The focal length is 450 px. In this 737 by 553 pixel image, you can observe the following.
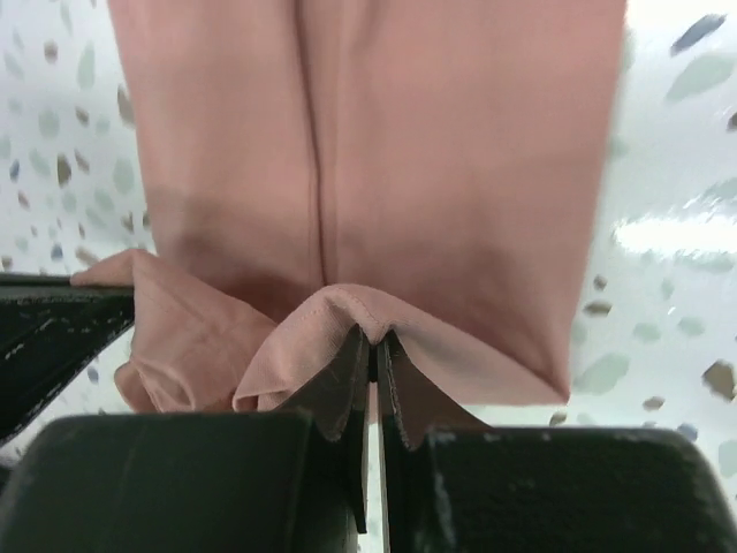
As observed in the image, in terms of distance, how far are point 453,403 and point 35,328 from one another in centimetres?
17.0

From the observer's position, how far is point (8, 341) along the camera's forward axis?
0.547 feet

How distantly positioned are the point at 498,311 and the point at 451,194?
58 mm

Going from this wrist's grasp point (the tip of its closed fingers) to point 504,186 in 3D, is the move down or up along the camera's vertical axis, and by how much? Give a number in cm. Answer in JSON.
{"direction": "up", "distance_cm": 5.9}

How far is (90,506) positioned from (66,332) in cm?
18.5

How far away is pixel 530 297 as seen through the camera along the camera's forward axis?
201 millimetres

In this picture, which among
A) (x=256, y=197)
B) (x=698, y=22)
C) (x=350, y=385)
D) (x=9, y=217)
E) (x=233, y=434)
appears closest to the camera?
(x=233, y=434)

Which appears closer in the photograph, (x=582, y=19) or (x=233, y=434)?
(x=233, y=434)

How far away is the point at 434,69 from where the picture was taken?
0.601 feet

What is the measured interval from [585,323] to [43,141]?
32.8 cm

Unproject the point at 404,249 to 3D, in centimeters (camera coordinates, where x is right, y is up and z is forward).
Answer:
(1.3, 1.6, 21.4)

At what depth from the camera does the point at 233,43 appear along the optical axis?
204 mm

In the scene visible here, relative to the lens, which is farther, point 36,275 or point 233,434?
point 36,275

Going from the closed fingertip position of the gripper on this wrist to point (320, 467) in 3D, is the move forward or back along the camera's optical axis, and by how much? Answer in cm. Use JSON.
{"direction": "back", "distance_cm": 10.5}

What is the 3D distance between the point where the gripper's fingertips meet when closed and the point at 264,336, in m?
0.064

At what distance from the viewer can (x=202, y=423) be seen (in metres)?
0.034

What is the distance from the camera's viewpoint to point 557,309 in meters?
0.200

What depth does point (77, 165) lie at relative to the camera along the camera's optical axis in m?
0.275

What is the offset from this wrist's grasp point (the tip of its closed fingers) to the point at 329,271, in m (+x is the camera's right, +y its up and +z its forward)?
(-0.023, 0.024, 0.083)

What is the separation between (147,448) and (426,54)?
18.6cm

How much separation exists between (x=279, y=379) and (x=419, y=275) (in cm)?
9.2

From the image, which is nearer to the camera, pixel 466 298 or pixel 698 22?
pixel 698 22

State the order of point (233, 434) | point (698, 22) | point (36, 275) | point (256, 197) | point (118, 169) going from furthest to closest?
point (118, 169) > point (256, 197) > point (36, 275) > point (698, 22) > point (233, 434)

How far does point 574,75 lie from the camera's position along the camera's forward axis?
0.549ft

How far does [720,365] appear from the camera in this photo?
0.190 meters

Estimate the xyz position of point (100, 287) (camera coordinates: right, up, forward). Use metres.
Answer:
(-0.118, -0.002, 0.191)

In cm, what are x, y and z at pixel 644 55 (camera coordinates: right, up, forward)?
(9.5, 8.1, 15.9)
